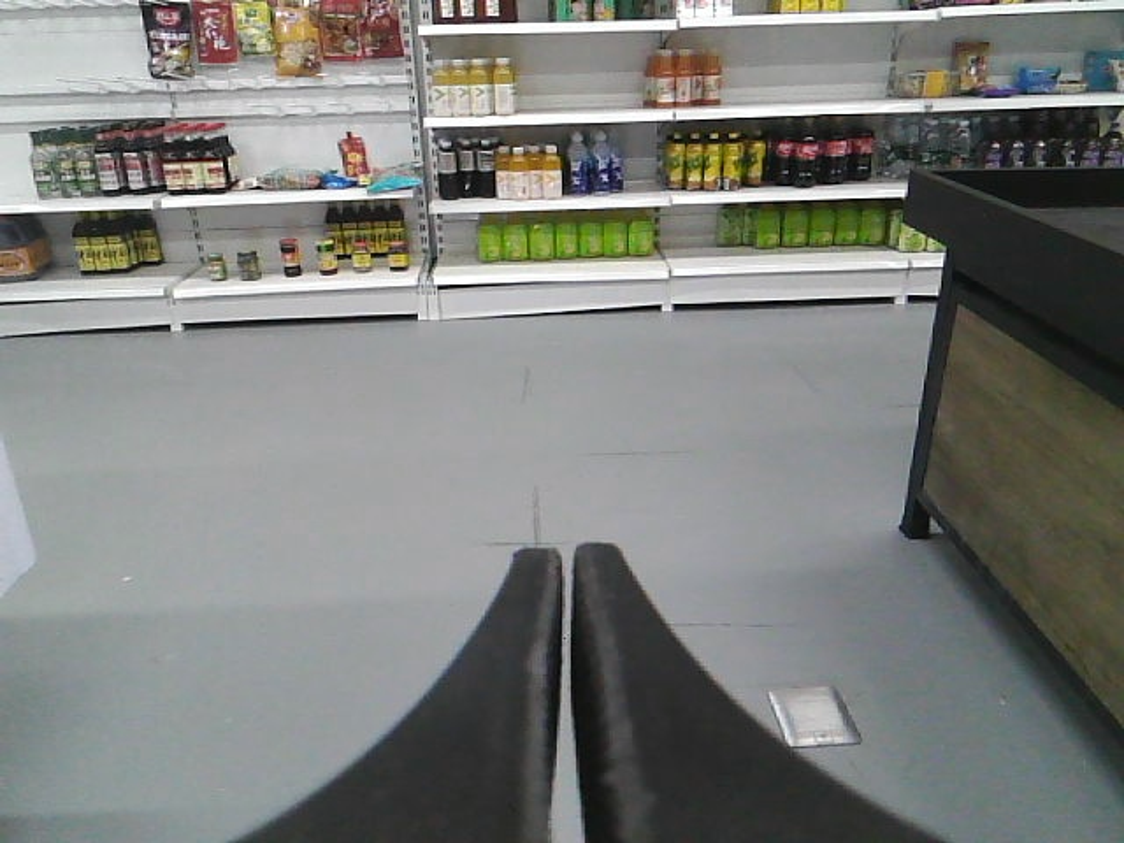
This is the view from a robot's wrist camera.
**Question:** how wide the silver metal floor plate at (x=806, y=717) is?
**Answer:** 0.112 m

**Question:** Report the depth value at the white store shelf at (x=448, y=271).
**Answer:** 3.270 m

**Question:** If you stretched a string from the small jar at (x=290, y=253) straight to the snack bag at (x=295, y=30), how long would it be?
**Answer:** 0.796 m

